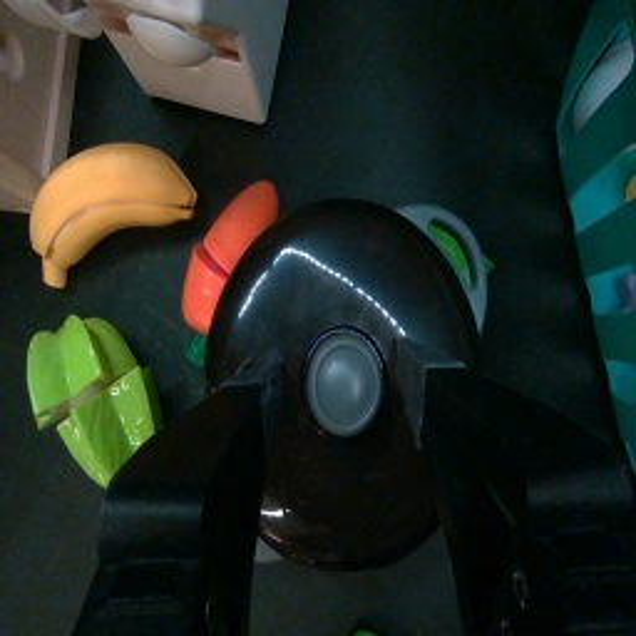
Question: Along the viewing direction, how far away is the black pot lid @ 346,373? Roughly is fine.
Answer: about 138 millimeters

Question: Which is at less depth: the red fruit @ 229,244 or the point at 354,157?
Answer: the red fruit @ 229,244

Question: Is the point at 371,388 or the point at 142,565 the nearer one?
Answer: the point at 142,565

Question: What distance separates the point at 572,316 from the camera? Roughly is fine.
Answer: about 225 millimeters

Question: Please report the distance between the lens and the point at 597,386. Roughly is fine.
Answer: about 222 millimeters

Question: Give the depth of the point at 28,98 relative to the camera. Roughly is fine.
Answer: about 209 millimeters

